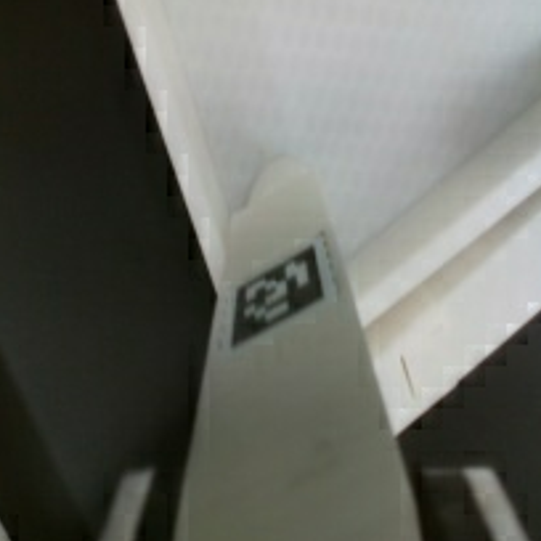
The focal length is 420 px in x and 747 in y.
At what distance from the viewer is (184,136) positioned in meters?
0.14

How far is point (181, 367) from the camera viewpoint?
185mm

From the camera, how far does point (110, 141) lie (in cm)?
16.7

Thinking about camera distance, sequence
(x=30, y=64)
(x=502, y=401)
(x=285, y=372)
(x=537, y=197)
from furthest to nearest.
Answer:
(x=502, y=401), (x=30, y=64), (x=537, y=197), (x=285, y=372)

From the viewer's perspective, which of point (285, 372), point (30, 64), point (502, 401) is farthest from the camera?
point (502, 401)

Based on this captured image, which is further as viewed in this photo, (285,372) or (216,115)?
(216,115)

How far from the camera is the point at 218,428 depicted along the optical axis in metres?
0.07

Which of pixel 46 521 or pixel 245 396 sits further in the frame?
pixel 46 521

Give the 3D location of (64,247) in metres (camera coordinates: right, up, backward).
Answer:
(-0.085, 0.005, -0.175)

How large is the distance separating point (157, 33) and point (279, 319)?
8.5 cm

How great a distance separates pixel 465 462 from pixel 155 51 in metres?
0.17

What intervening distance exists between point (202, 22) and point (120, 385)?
9.5cm

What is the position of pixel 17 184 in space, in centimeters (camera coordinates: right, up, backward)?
(-10.1, 1.9, -17.0)

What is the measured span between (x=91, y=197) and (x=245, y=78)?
6.8cm

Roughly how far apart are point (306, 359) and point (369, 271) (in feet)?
0.30

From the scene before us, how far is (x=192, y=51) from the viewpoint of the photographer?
0.16 metres

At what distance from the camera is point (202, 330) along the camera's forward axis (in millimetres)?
182

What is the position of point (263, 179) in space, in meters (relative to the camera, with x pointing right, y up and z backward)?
(-0.003, 0.020, -0.161)

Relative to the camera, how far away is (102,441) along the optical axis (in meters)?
0.19

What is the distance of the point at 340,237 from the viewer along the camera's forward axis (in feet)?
0.57

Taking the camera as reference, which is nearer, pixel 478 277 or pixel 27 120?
pixel 478 277

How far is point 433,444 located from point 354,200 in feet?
0.25

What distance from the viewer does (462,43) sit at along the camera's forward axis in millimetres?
159
